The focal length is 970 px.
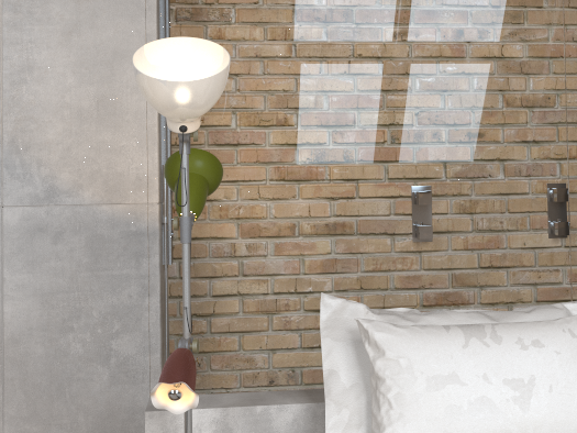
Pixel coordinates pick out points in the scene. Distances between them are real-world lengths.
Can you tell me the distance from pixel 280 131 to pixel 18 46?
1200 mm

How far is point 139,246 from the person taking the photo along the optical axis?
3802mm

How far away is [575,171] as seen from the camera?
327 cm

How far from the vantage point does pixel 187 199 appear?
2819 mm

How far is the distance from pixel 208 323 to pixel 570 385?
1166 mm

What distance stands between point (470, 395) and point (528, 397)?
158mm

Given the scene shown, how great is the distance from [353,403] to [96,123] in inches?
63.2

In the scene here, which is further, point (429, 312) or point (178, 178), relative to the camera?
point (429, 312)

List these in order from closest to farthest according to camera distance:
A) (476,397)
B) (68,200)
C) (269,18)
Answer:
(476,397), (269,18), (68,200)

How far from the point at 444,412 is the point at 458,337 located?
22 centimetres

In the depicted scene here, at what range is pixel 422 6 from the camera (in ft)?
10.6

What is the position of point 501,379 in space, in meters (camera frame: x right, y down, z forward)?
(0.58, 0.44, 2.66)

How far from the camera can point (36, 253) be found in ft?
12.4

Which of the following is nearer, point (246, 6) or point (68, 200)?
point (246, 6)

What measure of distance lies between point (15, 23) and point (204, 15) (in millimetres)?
960

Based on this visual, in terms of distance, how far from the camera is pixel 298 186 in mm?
3205

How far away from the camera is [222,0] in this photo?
10.4 feet

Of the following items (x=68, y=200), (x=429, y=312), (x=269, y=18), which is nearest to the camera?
(x=429, y=312)

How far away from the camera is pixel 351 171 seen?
3.22 m

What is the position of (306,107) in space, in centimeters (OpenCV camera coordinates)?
(6, -36, 320)

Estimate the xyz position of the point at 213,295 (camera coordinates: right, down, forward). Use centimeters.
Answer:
(-24, 25, 319)

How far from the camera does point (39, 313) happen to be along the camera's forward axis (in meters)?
3.78

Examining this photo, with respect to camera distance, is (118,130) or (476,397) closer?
(476,397)
